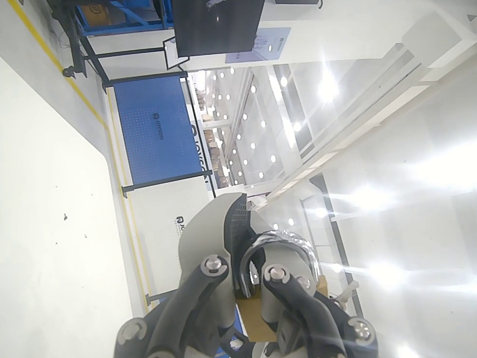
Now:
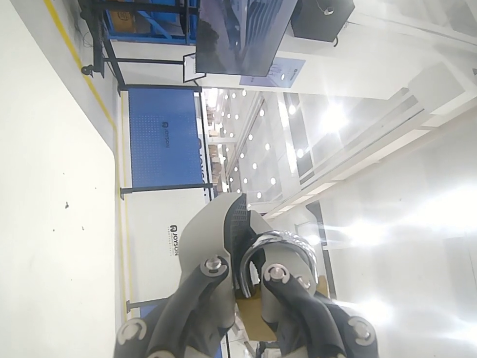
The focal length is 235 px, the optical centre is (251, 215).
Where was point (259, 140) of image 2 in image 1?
[254, 118]
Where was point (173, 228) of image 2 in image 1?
[179, 219]
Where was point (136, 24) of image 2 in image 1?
[110, 16]
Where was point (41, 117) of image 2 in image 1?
[22, 135]
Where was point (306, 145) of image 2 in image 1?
[303, 117]
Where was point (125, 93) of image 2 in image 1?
[111, 89]
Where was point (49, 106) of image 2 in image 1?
[29, 122]
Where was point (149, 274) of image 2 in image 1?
[162, 266]
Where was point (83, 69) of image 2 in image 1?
[64, 71]
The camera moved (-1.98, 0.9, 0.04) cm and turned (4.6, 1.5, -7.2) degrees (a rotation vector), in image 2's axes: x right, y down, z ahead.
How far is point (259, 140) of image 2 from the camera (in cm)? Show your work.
Same point in image 1: (254, 118)
Lens distortion: small
Corrected for the turn = (254, 118) rotated by (-4.6, -1.5, 7.2) degrees = (258, 140)
Shift in x = 258 - 259 = -1 px, too small to triangulate
Depth by eye: about 714.8 cm
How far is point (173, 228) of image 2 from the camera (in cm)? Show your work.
Same point in image 1: (179, 219)
Lens distortion: small
Corrected for the turn = (179, 219) rotated by (-4.6, -1.5, 7.2) degrees = (171, 228)
Shift in x = 171 - 173 = -2 px, too small to triangulate
Depth by eye: about 310.4 cm
